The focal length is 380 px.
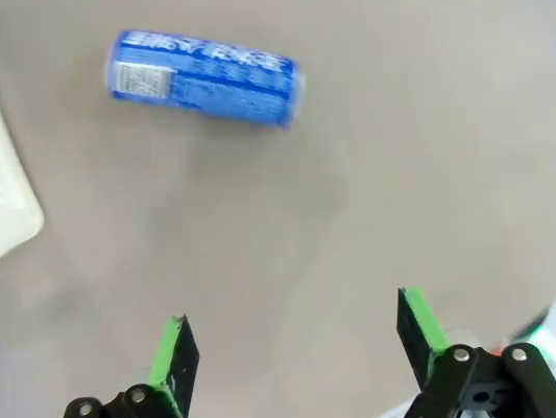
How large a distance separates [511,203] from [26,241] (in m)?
0.496

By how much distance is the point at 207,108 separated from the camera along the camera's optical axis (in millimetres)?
257

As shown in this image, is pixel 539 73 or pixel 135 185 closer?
pixel 135 185

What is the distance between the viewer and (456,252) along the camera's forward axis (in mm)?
367

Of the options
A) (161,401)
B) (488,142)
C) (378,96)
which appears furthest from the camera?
(488,142)

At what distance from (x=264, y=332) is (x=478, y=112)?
0.307m

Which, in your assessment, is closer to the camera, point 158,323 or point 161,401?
point 161,401

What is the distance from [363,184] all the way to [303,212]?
2.39 inches

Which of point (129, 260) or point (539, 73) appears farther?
point (539, 73)

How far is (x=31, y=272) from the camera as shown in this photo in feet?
0.947

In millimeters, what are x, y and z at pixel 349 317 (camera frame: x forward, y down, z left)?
(356, 106, -71)

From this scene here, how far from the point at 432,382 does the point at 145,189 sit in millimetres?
264

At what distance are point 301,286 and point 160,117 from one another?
193 mm

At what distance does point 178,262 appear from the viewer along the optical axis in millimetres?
314

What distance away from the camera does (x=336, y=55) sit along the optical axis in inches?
12.02

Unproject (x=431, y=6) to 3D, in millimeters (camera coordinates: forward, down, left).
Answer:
(312, -199, -150)

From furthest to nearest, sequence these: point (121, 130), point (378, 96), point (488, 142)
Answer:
point (488, 142), point (378, 96), point (121, 130)

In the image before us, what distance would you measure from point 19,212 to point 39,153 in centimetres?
5.3

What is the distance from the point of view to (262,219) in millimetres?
321

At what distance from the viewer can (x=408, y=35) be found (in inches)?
12.36

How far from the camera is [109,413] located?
9.6 centimetres

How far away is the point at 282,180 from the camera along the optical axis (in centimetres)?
31.7

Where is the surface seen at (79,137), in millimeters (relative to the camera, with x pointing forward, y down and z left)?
(278, -59, 163)
